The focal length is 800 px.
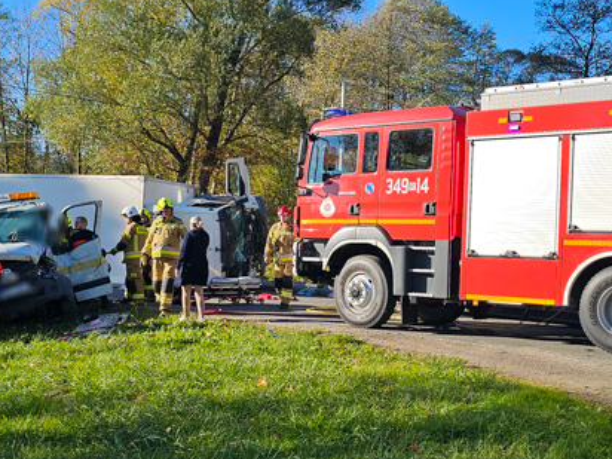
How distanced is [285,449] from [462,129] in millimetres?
6799

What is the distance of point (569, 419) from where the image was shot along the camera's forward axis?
5.59m

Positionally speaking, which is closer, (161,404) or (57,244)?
(161,404)

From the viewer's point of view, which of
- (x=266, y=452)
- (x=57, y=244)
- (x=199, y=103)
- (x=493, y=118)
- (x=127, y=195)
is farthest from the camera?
(x=199, y=103)

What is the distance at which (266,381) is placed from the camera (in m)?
6.68

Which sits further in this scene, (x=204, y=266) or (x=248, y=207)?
(x=248, y=207)

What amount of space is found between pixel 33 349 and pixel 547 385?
18.0ft

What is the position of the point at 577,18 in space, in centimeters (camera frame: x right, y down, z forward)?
(851, -662, 2519)

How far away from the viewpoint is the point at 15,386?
682cm

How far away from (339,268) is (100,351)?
4.29 m

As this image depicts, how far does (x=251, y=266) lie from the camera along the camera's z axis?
1749 centimetres

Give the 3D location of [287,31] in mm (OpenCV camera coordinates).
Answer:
(-580, -6123, 24872)

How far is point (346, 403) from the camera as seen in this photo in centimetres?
591

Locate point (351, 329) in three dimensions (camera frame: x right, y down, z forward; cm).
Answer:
(64, 140, 1121)

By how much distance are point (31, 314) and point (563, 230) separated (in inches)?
288

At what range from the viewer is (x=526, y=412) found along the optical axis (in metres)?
5.67

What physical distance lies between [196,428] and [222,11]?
21349 mm

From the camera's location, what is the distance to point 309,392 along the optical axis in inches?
244

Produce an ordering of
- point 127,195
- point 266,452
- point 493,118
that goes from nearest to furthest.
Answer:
point 266,452
point 493,118
point 127,195

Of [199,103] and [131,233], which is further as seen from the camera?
[199,103]

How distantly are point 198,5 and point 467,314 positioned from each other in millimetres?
15792

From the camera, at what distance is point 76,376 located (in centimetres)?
706

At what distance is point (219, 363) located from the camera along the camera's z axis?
24.5ft
